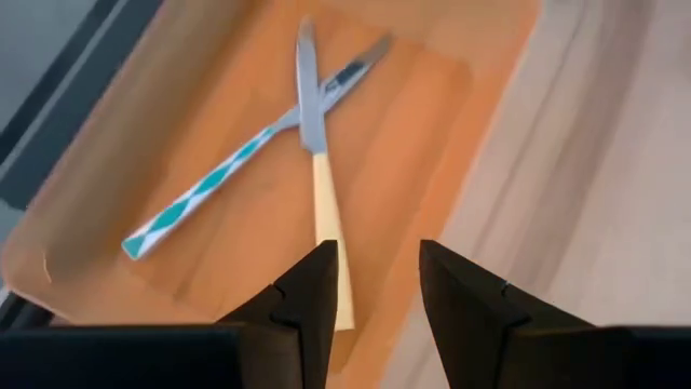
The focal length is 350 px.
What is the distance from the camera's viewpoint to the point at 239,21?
0.820 feet

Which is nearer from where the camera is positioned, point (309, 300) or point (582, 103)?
point (309, 300)

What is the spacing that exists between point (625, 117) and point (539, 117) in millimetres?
60

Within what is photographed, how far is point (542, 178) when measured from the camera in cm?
23.4

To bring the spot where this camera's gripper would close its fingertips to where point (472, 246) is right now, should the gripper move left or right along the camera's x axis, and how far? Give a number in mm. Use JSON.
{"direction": "right", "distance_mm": 70}

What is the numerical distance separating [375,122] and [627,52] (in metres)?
0.191

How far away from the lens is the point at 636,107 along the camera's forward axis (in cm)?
24.2

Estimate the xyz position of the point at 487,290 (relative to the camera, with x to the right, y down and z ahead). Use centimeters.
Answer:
(2.8, 1.9, 7.1)

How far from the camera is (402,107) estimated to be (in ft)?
0.805

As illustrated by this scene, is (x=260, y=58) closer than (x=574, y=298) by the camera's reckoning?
No

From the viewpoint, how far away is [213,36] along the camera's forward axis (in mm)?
236

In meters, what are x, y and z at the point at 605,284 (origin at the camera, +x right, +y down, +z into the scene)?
(0.163, 0.055, 0.220)

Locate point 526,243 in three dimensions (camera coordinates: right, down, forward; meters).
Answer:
(0.116, 0.030, 0.226)

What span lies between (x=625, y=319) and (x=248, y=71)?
298 millimetres

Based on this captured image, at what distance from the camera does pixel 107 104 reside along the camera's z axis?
0.605 feet

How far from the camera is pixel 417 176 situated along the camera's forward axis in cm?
23.6

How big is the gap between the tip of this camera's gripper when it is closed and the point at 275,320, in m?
0.054

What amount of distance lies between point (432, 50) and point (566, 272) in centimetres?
17.7

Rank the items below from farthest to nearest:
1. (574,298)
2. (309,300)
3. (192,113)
1. (192,113)
2. (574,298)
3. (309,300)

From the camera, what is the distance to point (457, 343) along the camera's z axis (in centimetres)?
7.7

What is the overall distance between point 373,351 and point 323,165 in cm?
12.1

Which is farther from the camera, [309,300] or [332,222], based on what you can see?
[332,222]

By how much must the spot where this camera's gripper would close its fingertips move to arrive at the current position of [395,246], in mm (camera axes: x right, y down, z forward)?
(21, 13, 118)

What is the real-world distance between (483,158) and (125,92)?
0.222 metres

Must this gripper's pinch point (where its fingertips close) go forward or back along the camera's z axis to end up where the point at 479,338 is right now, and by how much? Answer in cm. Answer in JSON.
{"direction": "back", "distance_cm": 4.3}

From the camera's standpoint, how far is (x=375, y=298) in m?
0.221

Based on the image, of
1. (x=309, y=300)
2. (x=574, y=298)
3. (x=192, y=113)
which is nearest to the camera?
(x=309, y=300)
